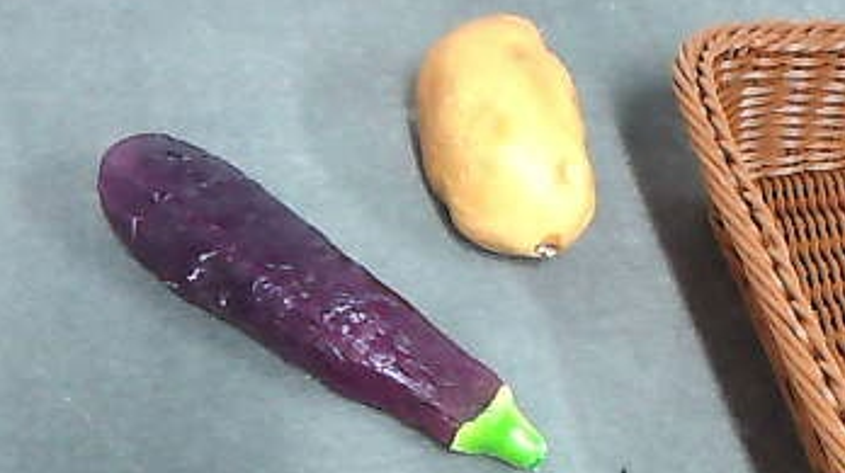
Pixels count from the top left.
Question: Suppose the frame gets spun around a half turn. Would the eggplant then be to the left or right of the tan potato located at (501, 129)? Format: JSON
Answer: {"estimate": "right"}

Question: Would it be false to say the eggplant is to the left of the tan potato from the camera's view? Format: JSON
Answer: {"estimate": "no"}

Question: If this photo were turned upside down, which would then appear higher in it: the eggplant or the tan potato? Format: JSON
Answer: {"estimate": "the eggplant"}

